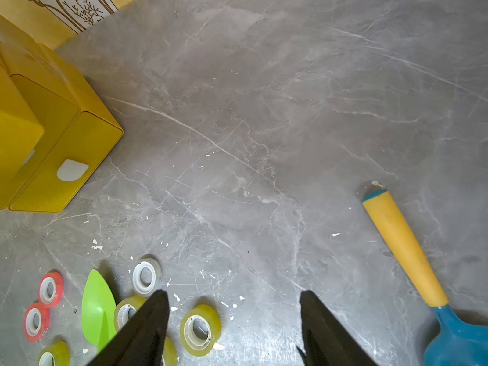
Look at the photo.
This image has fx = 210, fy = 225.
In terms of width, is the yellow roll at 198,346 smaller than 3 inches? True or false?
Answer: True
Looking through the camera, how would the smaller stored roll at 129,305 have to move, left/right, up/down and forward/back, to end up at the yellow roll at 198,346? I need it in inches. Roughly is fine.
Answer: 4 inches right; 1 inch down; 2 inches back
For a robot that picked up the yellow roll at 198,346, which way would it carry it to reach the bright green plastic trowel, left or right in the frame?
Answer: Left
